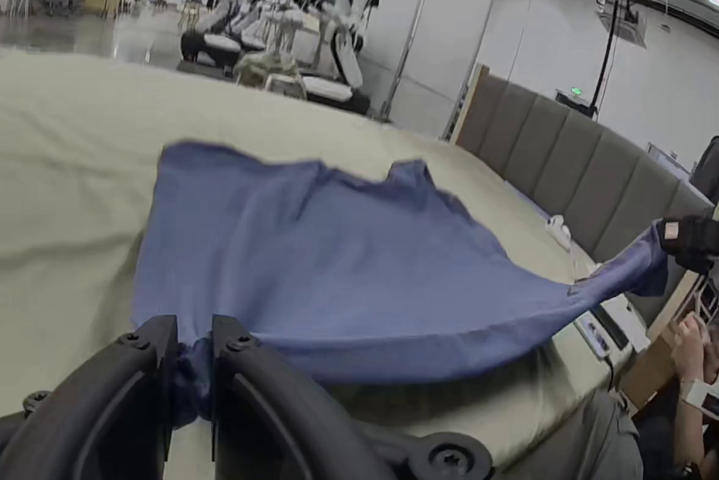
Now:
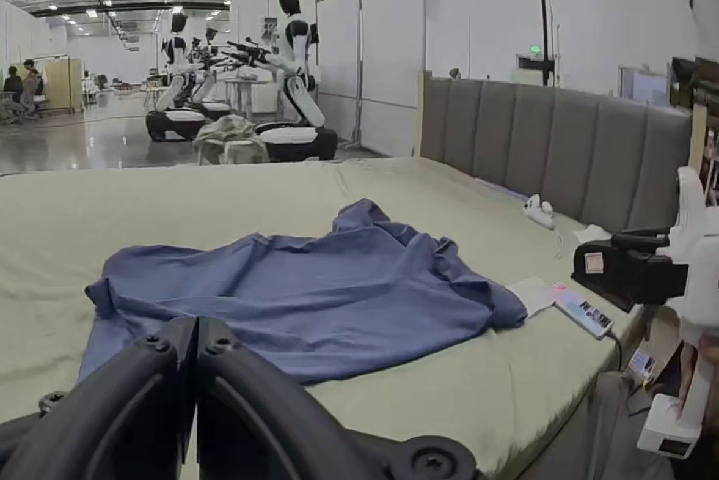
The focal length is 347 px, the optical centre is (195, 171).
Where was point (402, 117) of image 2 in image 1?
[437, 105]
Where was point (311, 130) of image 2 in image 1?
[347, 89]
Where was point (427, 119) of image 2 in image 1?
[472, 111]
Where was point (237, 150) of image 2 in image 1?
[278, 85]
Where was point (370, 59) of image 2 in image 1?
[419, 40]
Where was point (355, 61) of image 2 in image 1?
[404, 38]
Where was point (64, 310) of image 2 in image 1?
[116, 189]
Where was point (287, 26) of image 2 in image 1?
out of view
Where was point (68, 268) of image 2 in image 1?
[119, 147]
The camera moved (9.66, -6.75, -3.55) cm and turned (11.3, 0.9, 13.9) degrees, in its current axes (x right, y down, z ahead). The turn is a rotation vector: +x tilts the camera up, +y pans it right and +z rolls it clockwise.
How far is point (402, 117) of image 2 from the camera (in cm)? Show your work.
In image 1: (437, 105)
Lens distortion: too large to triangulate
Depth by eye ≈ 279.1 cm
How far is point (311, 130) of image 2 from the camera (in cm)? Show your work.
In image 1: (347, 89)
Lens distortion: too large to triangulate
Depth by eye ≈ 277.2 cm
